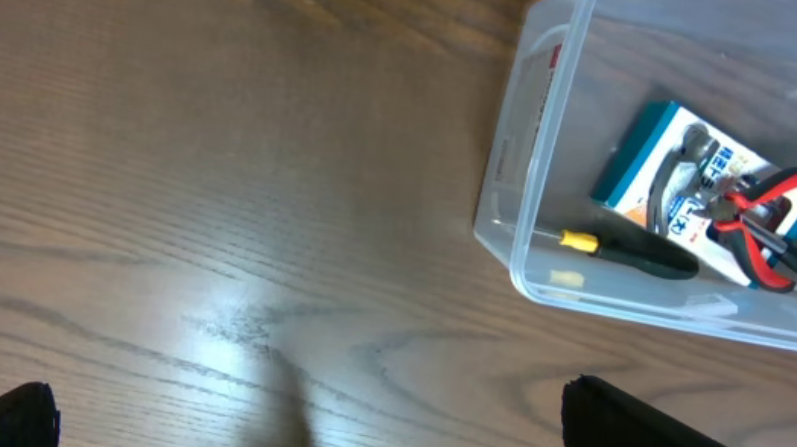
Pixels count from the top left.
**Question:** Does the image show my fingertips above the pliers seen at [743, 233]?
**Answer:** no

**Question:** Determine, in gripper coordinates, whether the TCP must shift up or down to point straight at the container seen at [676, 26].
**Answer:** up

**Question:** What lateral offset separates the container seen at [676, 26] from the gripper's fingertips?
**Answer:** right 23.2 centimeters

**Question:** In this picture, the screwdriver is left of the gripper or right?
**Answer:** right

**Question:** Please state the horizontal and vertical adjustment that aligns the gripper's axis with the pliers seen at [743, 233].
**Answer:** right 26.8 centimeters, down 7.0 centimeters

